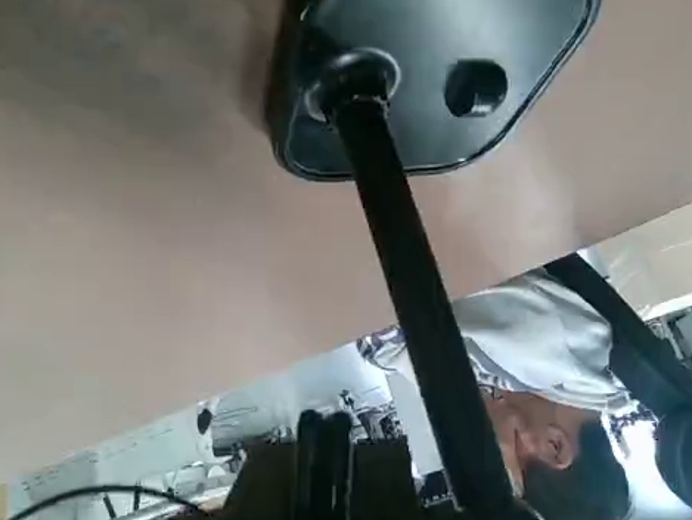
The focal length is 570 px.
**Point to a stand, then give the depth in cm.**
x=402, y=220, 19.6 cm

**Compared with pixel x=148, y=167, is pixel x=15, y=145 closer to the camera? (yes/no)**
yes

